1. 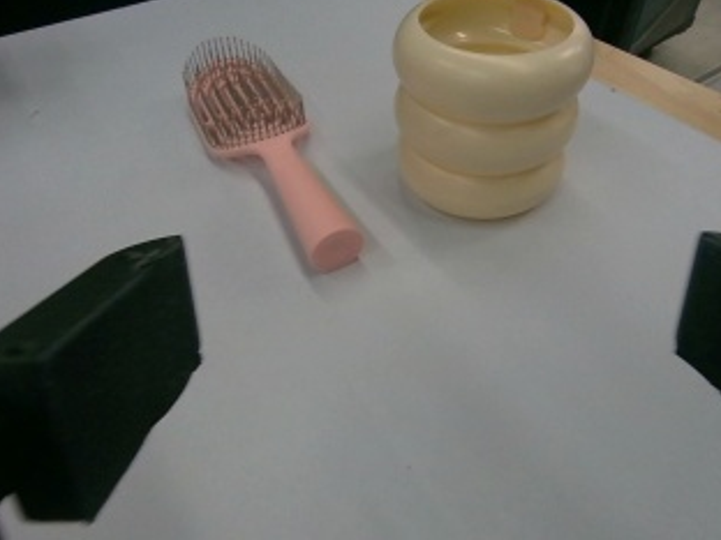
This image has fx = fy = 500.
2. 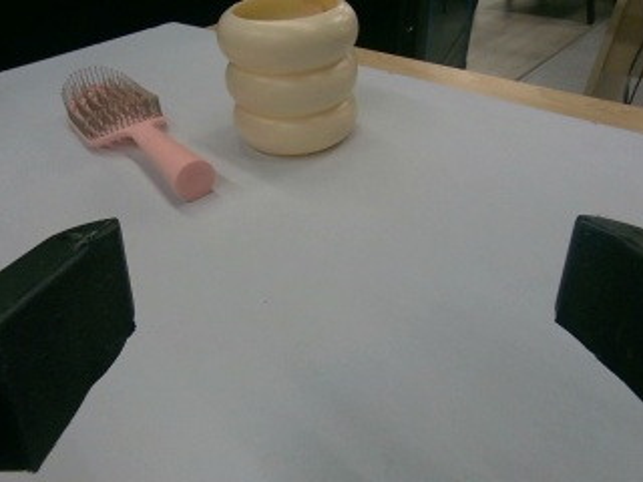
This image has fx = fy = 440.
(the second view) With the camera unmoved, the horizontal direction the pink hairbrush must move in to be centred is right.
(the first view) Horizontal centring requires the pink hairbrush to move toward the right.
